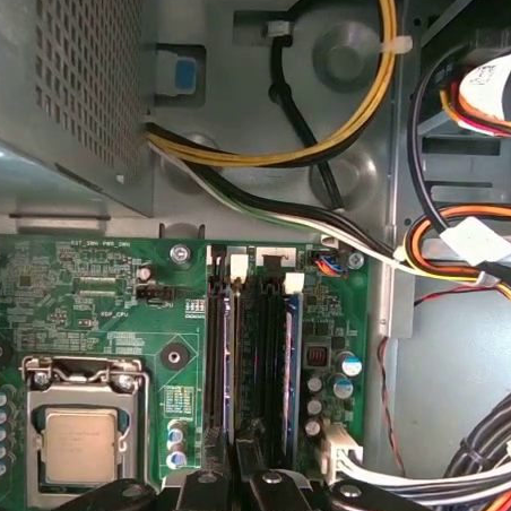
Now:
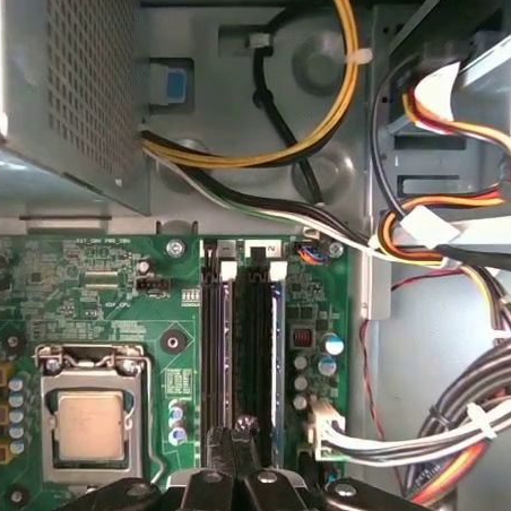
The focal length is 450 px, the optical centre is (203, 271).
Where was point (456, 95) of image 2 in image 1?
[508, 91]
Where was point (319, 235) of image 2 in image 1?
[338, 244]
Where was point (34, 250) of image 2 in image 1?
[24, 251]
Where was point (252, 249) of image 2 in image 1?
[265, 257]
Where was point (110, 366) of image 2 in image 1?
[104, 382]
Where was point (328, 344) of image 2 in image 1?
[345, 364]
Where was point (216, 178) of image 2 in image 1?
[227, 177]
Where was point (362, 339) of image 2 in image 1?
[380, 359]
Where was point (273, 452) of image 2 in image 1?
hidden
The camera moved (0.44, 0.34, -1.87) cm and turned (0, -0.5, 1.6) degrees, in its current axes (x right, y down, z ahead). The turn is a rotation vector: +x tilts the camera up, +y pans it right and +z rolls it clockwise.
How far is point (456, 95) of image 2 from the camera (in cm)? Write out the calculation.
Same point in image 1: (508, 91)
Lens distortion: too large to triangulate
Depth by eye: about 14.4 cm
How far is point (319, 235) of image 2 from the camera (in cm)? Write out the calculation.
Same point in image 1: (338, 244)
Lens distortion: small
Corrected for the turn = (338, 244) rotated by (0, 0.5, -1.6) degrees = (341, 240)
Disparity in x = 341 - 319 = 22 px
Pixels from centre = 341 - 203 = 138 px
Depth = (focal length * move right - pixels from centre * move ahead) / disparity = (450 * 0.44 - 138 * (-1.87)) / 22 = (198 - (-258.06)) / 22 = 456.06 / 22 = 20.7 cm
